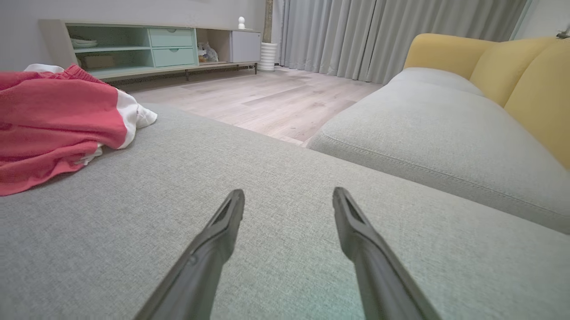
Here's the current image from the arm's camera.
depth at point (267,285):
0.136m
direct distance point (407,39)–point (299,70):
1.567m
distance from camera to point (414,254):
0.166m
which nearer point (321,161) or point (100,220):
point (100,220)
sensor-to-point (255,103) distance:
1.776m
